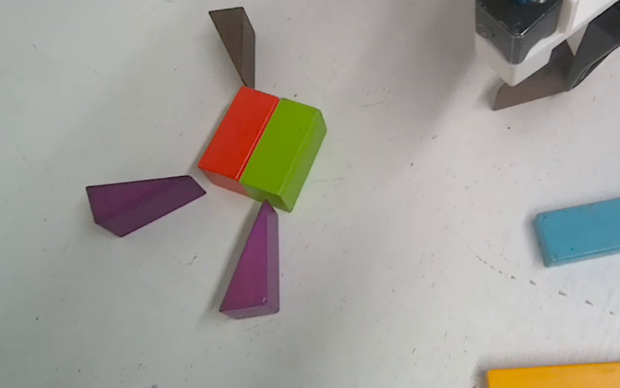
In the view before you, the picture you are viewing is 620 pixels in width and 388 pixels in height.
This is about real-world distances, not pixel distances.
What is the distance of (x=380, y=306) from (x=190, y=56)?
0.756ft

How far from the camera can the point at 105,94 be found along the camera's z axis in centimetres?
40.5

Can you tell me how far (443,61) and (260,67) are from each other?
5.46 inches

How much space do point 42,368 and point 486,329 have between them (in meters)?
0.26

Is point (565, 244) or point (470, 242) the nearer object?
point (565, 244)

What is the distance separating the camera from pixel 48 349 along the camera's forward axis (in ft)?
1.13

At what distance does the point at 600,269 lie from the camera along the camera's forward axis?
0.28 meters

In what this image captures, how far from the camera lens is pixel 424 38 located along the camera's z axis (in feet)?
1.20

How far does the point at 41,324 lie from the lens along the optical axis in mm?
352

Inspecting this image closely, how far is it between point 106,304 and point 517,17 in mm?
287

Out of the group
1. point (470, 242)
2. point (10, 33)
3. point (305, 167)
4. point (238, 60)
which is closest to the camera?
point (470, 242)

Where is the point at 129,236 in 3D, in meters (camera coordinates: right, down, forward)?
(-0.110, 0.023, 0.359)

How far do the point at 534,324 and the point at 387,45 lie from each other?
0.21m

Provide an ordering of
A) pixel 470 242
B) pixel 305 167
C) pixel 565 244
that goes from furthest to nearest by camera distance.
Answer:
pixel 305 167, pixel 470 242, pixel 565 244

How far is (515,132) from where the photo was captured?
0.32m

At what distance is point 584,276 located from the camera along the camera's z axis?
11.23 inches

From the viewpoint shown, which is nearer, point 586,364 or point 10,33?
point 586,364

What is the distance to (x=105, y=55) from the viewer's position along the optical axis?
0.42 m

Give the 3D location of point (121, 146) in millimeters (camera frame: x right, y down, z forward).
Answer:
(-126, -34, 386)

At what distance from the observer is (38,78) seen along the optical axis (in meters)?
0.42

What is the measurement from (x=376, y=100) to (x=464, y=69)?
7.0 cm

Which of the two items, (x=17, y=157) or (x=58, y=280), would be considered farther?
(x=17, y=157)

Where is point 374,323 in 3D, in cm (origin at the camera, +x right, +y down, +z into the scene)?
(4.1, 7.1, 30.6)
